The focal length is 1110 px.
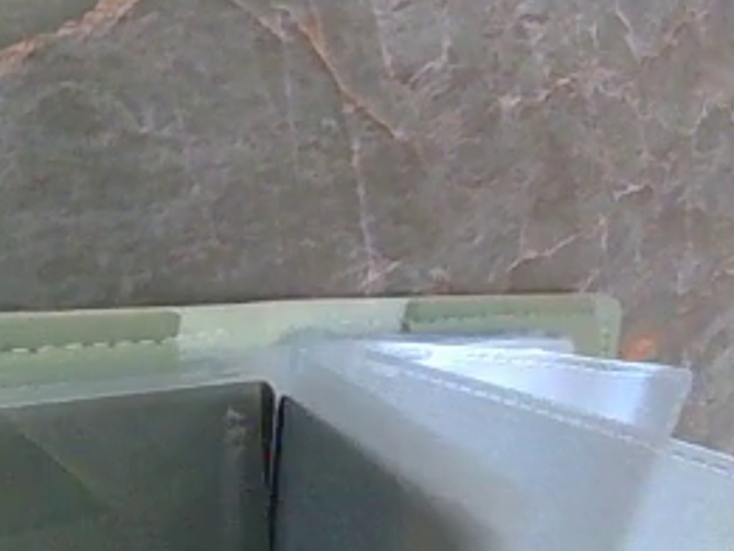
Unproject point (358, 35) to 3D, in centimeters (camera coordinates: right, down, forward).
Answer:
(-0.1, -3.1, 14.7)

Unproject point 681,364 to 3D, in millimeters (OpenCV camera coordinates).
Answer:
(68, 19, 234)

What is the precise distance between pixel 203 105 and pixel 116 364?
31mm

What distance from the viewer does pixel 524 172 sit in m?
0.179

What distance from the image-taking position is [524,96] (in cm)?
17.7

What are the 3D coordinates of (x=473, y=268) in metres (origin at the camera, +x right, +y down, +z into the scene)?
(0.017, -0.001, 0.172)

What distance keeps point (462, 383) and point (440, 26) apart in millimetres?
63

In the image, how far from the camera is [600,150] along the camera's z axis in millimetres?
196

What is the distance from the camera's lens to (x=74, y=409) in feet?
0.390

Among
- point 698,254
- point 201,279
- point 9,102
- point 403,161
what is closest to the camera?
point 9,102

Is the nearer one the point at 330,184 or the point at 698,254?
the point at 330,184

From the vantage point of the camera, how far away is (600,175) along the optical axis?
0.197 m

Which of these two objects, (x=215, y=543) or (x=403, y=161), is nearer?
(x=215, y=543)

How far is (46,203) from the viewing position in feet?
0.378

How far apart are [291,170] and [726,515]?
0.222ft

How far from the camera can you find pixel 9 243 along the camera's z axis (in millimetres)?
113

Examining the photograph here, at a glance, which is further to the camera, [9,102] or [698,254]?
[698,254]

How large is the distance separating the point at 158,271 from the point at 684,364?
14.3 cm

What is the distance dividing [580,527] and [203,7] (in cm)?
7.1

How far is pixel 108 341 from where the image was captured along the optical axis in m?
0.123

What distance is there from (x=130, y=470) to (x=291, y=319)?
3.0cm

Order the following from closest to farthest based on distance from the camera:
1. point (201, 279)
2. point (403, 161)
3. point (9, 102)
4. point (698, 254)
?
point (9, 102)
point (201, 279)
point (403, 161)
point (698, 254)

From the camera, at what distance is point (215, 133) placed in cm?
13.1
